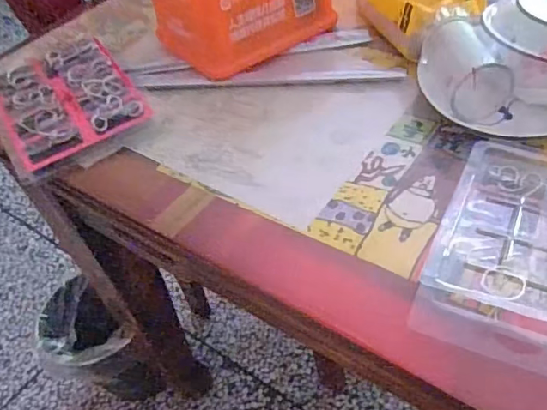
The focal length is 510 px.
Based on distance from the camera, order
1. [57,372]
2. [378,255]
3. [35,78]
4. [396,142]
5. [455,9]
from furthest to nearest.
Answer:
[57,372]
[35,78]
[455,9]
[396,142]
[378,255]

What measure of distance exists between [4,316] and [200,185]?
3.431 feet

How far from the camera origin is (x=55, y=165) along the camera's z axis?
0.462m

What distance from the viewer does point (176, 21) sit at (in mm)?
518

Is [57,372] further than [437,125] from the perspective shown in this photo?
Yes

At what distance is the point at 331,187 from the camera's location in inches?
16.17

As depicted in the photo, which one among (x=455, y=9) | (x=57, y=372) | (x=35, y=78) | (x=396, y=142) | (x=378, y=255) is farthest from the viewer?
(x=57, y=372)

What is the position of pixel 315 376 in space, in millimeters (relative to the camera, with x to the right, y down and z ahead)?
(92, 366, 1049)

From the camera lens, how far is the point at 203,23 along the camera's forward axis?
494mm

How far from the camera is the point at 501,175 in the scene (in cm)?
37.7

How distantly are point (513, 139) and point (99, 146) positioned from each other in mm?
352

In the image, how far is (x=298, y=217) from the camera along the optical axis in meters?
0.393

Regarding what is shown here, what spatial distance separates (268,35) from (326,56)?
6.1 cm

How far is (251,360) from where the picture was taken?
110.8 cm

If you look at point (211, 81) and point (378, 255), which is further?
point (211, 81)

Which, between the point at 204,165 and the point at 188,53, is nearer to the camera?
the point at 204,165

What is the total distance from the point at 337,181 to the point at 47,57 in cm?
32.9

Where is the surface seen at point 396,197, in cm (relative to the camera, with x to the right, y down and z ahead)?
(9.8, -0.5, 39.6)

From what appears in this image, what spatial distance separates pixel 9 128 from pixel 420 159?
355 mm

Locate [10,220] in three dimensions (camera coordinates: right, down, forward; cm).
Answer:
(-69.1, 5.2, 149.1)

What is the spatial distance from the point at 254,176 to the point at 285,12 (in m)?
0.181

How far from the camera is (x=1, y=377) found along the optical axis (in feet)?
3.809

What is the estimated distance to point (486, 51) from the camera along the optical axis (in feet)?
1.355
